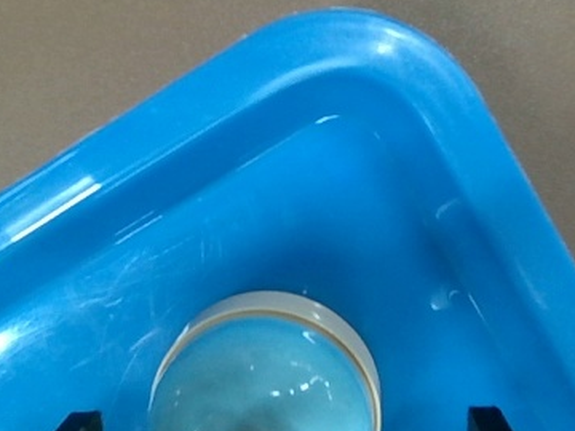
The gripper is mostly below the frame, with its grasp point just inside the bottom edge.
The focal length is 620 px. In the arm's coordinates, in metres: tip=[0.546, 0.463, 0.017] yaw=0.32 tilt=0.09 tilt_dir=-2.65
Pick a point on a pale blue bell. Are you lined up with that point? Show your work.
Pale blue bell: at (267, 414)
Spot straight below the gripper: (285, 420)
Error right in the image ≈ -0.001 m
Error up in the image ≈ 0.011 m
Image right, in the arm's axes = (cos(yaw), sin(yaw)) = (cos(0.32), sin(0.32)) = (0.949, 0.315)
Image up, in the arm's axes = (-sin(yaw), cos(yaw)) = (-0.315, 0.949)
Move = error right × image right + error up × image up = -0.001 × (0.949, 0.315) + 0.011 × (-0.315, 0.949) = (-0.004, 0.010) m
New position = tip + move = (0.546, 0.463) + (-0.004, 0.010) = (0.542, 0.473) m
Distance to move = √((-0.004)² + 0.010²) = 0.011 m
Lined up (within 0.02 m)? 0.011 < 0.02, so yes
